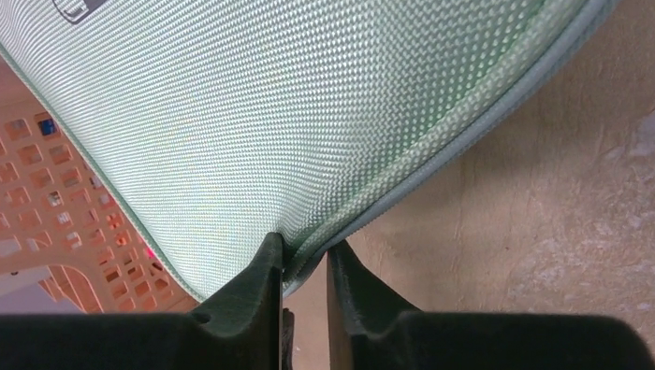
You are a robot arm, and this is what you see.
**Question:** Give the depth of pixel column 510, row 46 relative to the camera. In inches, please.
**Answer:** roughly 3.8 inches

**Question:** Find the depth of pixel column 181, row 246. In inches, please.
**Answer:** roughly 7.4 inches

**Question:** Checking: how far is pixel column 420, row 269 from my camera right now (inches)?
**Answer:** roughly 8.8 inches

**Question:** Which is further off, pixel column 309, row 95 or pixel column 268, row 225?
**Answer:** pixel column 268, row 225

